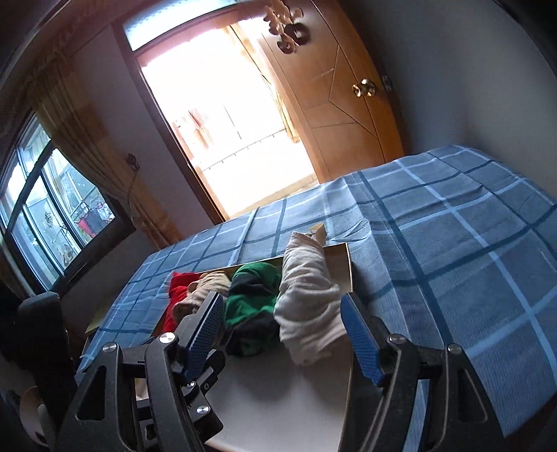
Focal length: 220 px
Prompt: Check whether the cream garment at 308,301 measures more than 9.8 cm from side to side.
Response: nope

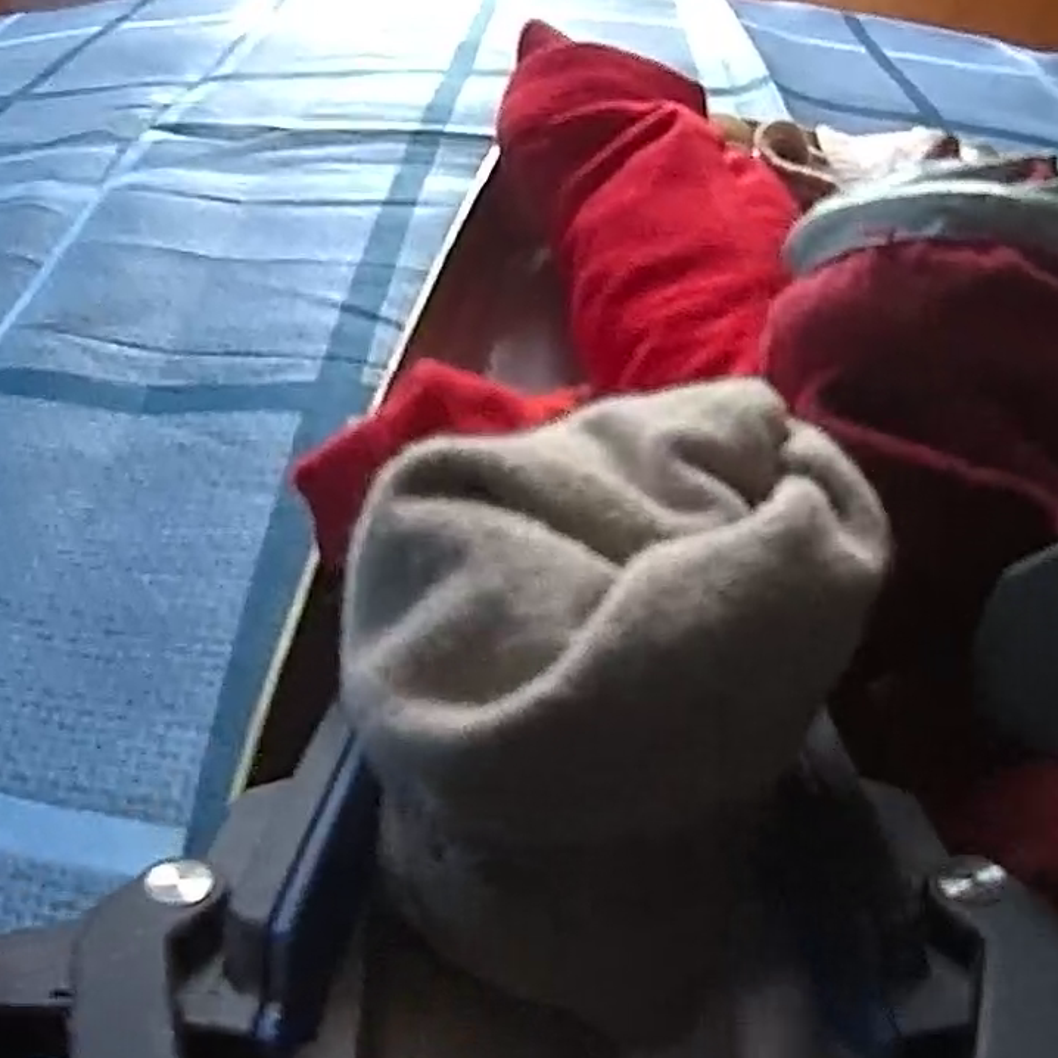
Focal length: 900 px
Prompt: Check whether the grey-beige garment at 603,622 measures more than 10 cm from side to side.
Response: nope

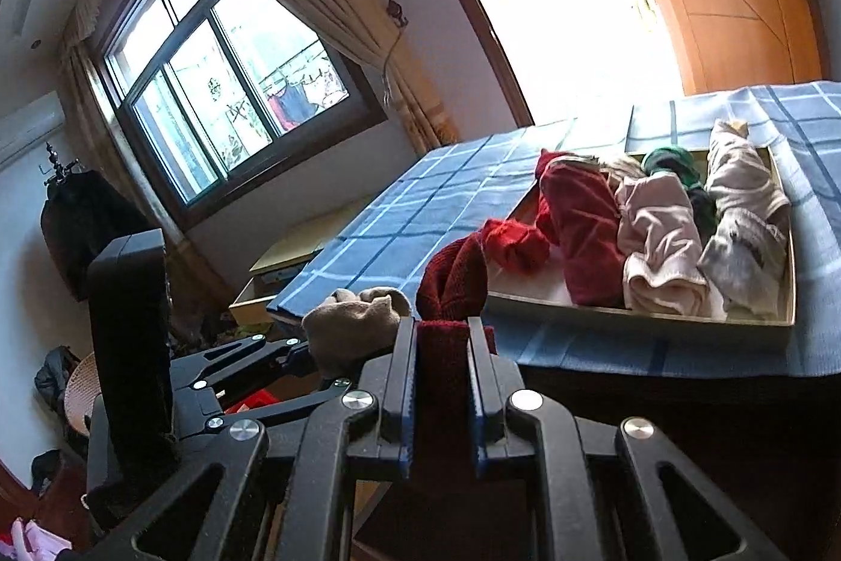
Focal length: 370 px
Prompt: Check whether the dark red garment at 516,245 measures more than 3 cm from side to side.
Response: yep

